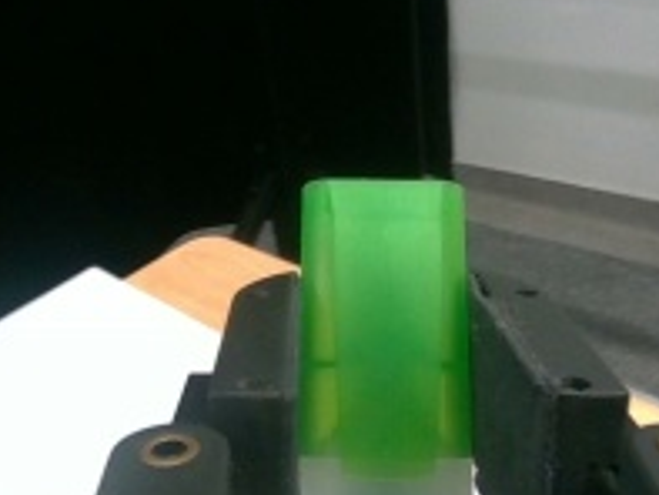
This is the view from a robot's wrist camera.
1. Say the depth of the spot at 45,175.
910 millimetres
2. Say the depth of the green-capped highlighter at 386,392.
86 millimetres
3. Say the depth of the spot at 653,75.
1451 millimetres
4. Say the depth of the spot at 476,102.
1733 millimetres
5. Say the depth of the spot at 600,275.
1507 millimetres
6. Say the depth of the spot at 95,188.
983 millimetres
